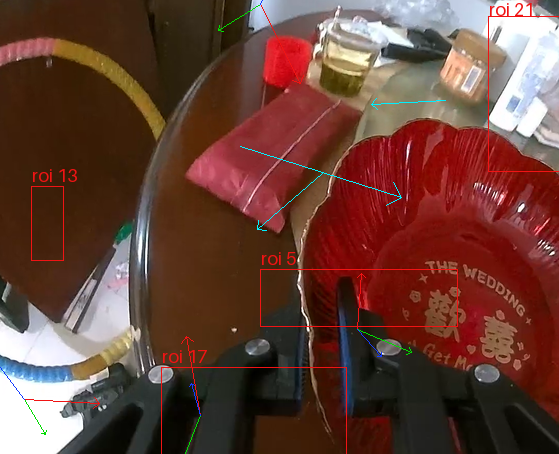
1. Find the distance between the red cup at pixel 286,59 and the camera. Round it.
~31 centimetres.
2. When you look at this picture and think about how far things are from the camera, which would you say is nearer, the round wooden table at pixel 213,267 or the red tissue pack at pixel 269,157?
The round wooden table.
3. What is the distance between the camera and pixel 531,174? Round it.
~15 centimetres.
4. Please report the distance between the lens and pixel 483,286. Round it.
~15 centimetres.
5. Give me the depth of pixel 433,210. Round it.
~18 centimetres.
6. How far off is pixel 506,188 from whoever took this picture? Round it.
~16 centimetres.
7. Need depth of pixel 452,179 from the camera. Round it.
~17 centimetres.
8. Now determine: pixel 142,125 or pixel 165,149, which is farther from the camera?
Pixel 142,125.
